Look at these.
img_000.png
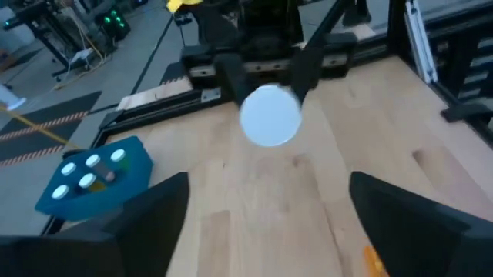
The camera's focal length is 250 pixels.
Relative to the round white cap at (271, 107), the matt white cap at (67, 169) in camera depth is farther.
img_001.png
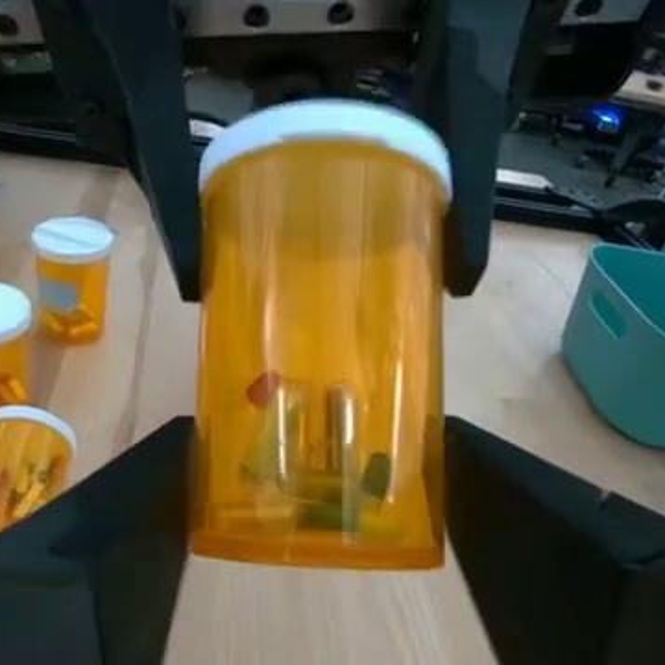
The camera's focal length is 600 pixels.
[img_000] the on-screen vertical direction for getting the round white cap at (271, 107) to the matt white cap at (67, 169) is down
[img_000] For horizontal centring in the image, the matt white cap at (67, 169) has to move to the right.
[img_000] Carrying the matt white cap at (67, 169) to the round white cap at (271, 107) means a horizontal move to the right in the frame.
